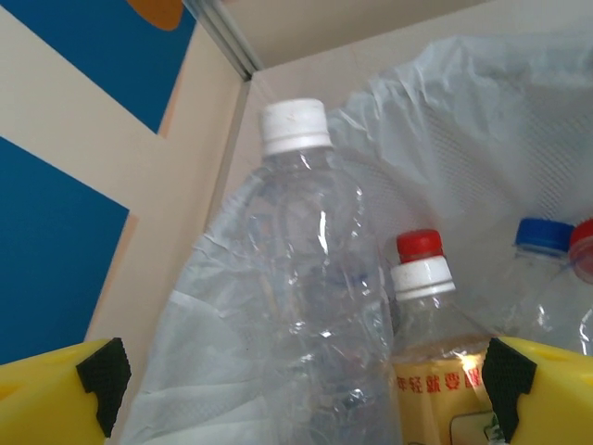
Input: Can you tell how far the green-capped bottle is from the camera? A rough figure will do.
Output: green-capped bottle not visible
Input: Any orange label in view? Yes or no?
Output: yes
